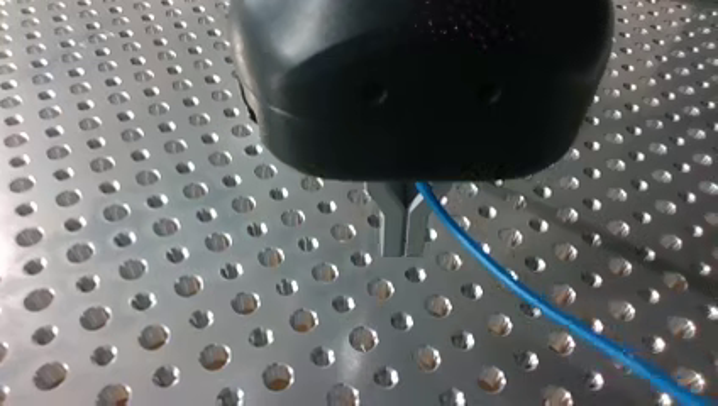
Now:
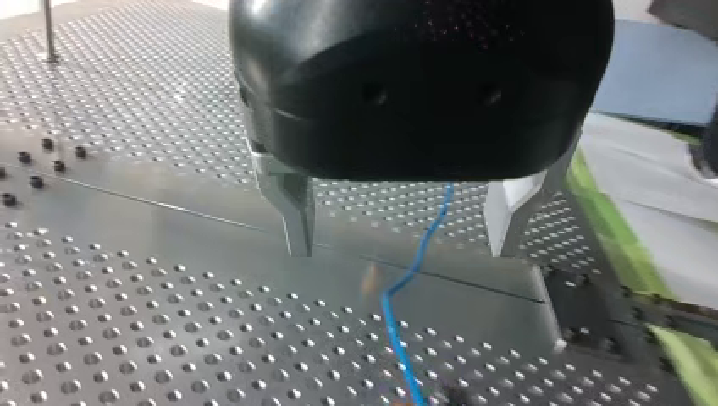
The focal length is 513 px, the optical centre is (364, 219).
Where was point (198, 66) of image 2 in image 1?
out of view
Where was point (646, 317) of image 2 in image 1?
out of view
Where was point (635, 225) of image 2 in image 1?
out of view
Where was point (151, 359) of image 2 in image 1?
out of view
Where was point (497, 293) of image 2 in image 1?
out of view
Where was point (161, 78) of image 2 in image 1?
out of view
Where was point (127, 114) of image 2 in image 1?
out of view
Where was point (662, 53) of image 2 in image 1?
out of view
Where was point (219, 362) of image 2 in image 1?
out of view
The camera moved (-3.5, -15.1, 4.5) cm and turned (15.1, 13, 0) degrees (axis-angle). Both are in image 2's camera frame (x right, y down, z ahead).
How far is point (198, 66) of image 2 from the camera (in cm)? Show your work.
In image 1: out of view, so can't triangulate
Depth: about 71.9 cm
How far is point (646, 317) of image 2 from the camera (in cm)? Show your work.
In image 1: out of view, so can't triangulate
Depth: about 43.6 cm
